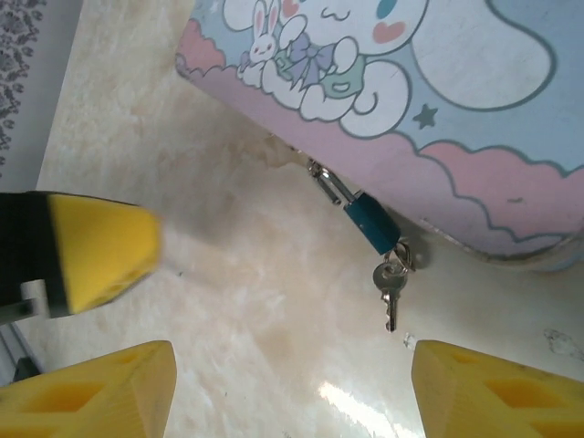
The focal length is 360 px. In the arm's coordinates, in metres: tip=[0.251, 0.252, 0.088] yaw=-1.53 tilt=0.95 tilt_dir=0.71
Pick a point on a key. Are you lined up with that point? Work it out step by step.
Key: pixel (391, 294)
Spot straight below the gripper: (414, 340)
Gap right in the image ≈ -0.008 m
Gap up in the image ≈ 0.019 m
Image right, in the arm's axes = (cos(yaw), sin(yaw)) = (cos(-1.53), sin(-1.53)) = (0.041, -0.999)
Image up, in the arm's axes = (-sin(yaw), cos(yaw)) = (0.999, 0.041)
Move = gap right × image right + gap up × image up = -0.008 × (0.041, -0.999) + 0.019 × (0.999, 0.041) = (0.019, 0.009) m
New position = tip + move = (0.251, 0.252) + (0.019, 0.009) = (0.270, 0.261) m
Distance to move = √(0.019² + 0.009²) = 0.021 m
Lined up (within 0.02 m)? 0.021 ≥ 0.02, so no
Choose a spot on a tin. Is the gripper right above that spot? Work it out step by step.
Tin: pixel (474, 182)
Spot straight below the gripper: (414, 340)
Gap right in the image ≈ 0.047 m
Gap up in the image ≈ 0.038 m
Image right, in the arm's axes = (cos(yaw), sin(yaw)) = (cos(-1.53), sin(-1.53)) = (0.041, -0.999)
Image up, in the arm's axes = (-sin(yaw), cos(yaw)) = (0.999, 0.041)
Move = gap right × image right + gap up × image up = 0.047 × (0.041, -0.999) + 0.038 × (0.999, 0.041) = (0.040, -0.045) m
New position = tip + move = (0.251, 0.252) + (0.040, -0.045) = (0.291, 0.207) m
Distance to move = √(0.040² + (-0.045)²) = 0.060 m
Lined up (within 0.02 m)? 0.060 ≥ 0.02, so no
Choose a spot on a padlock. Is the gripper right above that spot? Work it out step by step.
Padlock: pixel (371, 224)
Spot straight below the gripper: (414, 340)
Gap right in the image ≈ -0.002 m
Gap up in the image ≈ 0.045 m
Image right, in the arm's axes = (cos(yaw), sin(yaw)) = (cos(-1.53), sin(-1.53)) = (0.041, -0.999)
Image up, in the arm's axes = (-sin(yaw), cos(yaw)) = (0.999, 0.041)
Move = gap right × image right + gap up × image up = -0.002 × (0.041, -0.999) + 0.045 × (0.999, 0.041) = (0.045, 0.004) m
New position = tip + move = (0.251, 0.252) + (0.045, 0.004) = (0.296, 0.256) m
Distance to move = √(0.045² + 0.004²) = 0.045 m
Lined up (within 0.02 m)? 0.045 ≥ 0.02, so no
